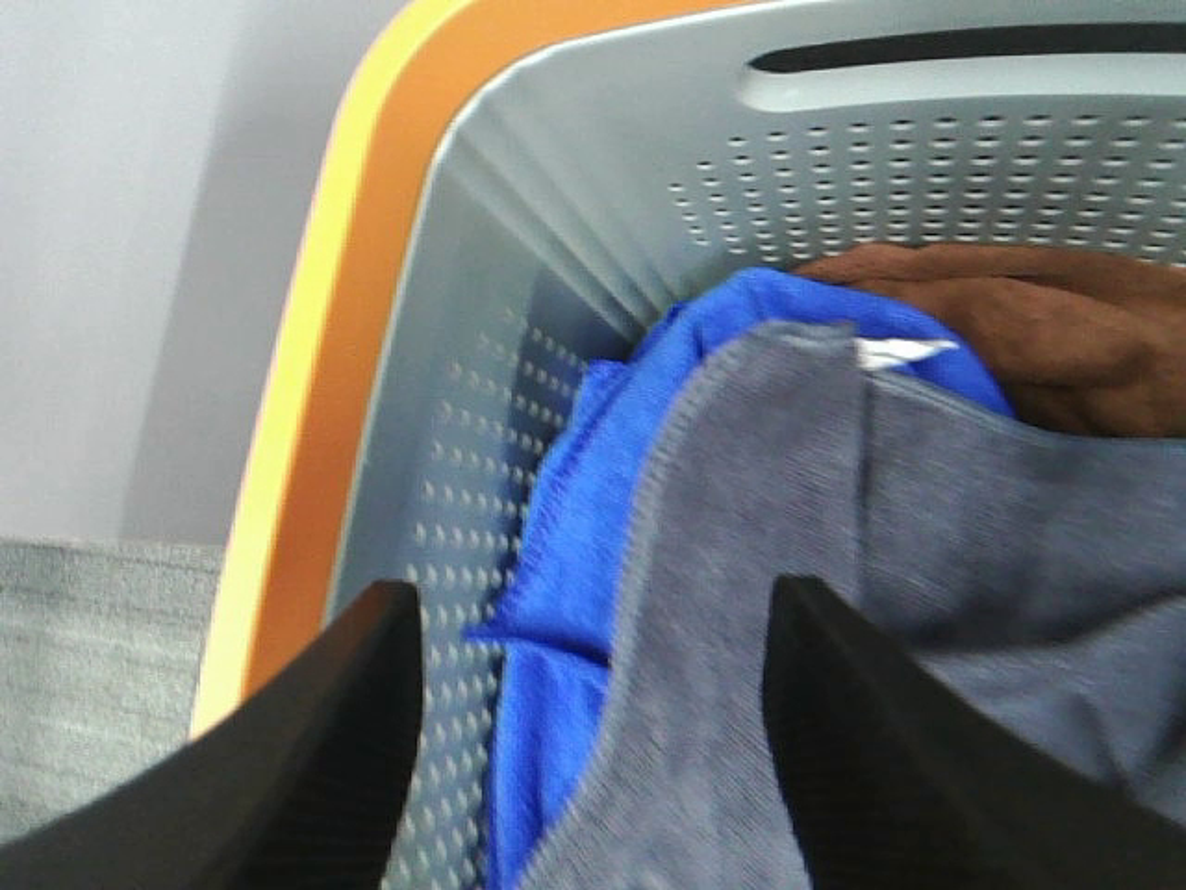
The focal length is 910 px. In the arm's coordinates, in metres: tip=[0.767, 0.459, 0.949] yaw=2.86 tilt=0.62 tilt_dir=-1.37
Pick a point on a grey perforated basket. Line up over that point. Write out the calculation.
Grey perforated basket: pixel (632, 165)
Where the gripper would land: (713, 611)
Error right in the image ≈ -0.020 m
Error up in the image ≈ 0.113 m
Image right, in the arm's axes = (cos(yaw), sin(yaw)) = (cos(2.86), sin(2.86)) = (-0.961, 0.278)
Image up, in the arm's axes = (-sin(yaw), cos(yaw)) = (-0.278, -0.961)
Move = error right × image right + error up × image up = -0.020 × (-0.961, 0.278) + 0.113 × (-0.278, -0.961) = (-0.012, -0.114) m
New position = tip + move = (0.767, 0.459) + (-0.012, -0.114) = (0.755, 0.345) m
Length of the move = √((-0.012)² + (-0.114)²) = 0.115 m
Lined up already (within 0.02 m)? 0.115 ≥ 0.02, so no
